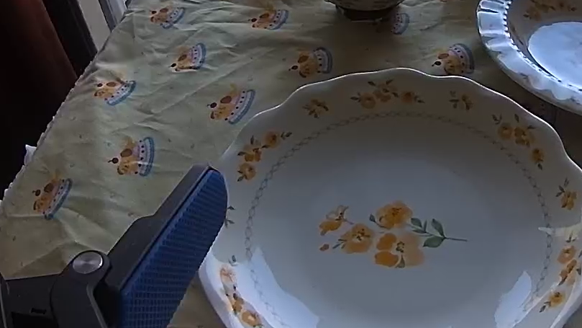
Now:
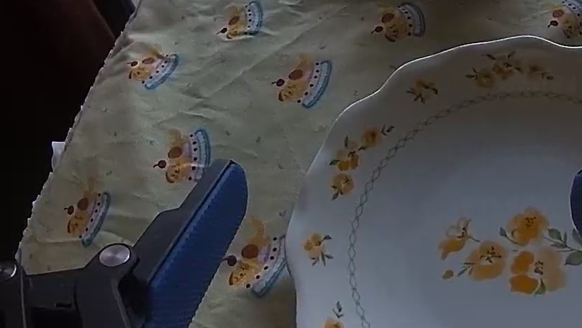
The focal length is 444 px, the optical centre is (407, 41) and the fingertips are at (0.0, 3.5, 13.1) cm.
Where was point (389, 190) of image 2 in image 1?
[286, 181]
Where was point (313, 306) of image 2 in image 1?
[214, 258]
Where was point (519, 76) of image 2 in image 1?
[396, 99]
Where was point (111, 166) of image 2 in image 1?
[74, 160]
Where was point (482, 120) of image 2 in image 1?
[364, 133]
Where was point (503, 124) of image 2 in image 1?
[381, 137]
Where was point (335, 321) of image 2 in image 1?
[228, 268]
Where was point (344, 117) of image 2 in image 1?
[251, 122]
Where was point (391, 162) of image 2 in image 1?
[289, 160]
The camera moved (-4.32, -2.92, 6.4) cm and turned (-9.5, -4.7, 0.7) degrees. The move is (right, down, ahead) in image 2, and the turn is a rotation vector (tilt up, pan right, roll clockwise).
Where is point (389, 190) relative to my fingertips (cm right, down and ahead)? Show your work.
Same point in image 1: (286, 181)
Lens distortion: small
Corrected for the turn = (286, 181) rotated by (9.5, 4.7, -0.7) degrees = (329, 103)
Shift in y = 103 - 190 = -87 px
Pixels from centre = 103 - 41 = 62 px
Depth = (focal length * move down - pixels from centre * move ahead) / shift = (444 * (-2.92) - 62 * 6.4) / (-87) = (-1296.48 - 396.8) / (-87) = -1693.28 / (-87) = 19.5 cm
Right of the camera ~ -0.8 cm
Down from the camera ~ 6.8 cm
Offset = (right, down, depth) - fingertips = (-0.8, 6.8, 19.5) - (0.0, 3.5, 13.1) = (-0.8, 3.3, 6.4) cm
Would closing now pinch that exact spot? no
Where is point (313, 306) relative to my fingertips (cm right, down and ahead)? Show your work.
Same point in image 1: (214, 258)
Lens distortion: large, but it has little effect on this depth
Corrected for the turn = (214, 258) rotated by (9.5, 4.7, -0.7) degrees = (268, 170)
Shift in y = 170 - 306 = -136 px
Pixels from centre = 170 - 41 = 129 px
Depth = (focal length * move down - pixels from centre * move ahead) / shift = (444 * (-2.92) - 129 * 6.4) / (-136) = (-1296.48 - 825.6) / (-136) = -2122.08 / (-136) = 15.6 cm
Right of the camera ~ -3.9 cm
Down from the camera ~ 10.8 cm
Offset = (right, down, depth) - fingertips = (-3.9, 10.8, 15.6) - (0.0, 3.5, 13.1) = (-3.9, 7.3, 2.5) cm
Would closing now pinch that exact spot? no
